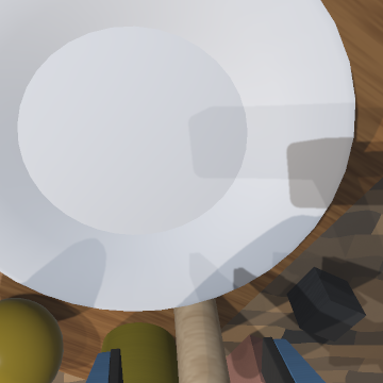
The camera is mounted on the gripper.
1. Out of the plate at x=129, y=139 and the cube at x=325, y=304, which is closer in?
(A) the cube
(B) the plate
(B)
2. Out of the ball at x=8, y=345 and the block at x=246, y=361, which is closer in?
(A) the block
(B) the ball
(B)
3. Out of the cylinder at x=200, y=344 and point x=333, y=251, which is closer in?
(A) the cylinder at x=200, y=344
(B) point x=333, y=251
(A)
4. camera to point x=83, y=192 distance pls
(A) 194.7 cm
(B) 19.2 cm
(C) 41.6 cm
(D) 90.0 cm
(B)
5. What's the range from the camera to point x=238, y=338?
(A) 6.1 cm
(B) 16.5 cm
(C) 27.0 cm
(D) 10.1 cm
(C)
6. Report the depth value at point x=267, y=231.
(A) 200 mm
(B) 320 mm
(A)
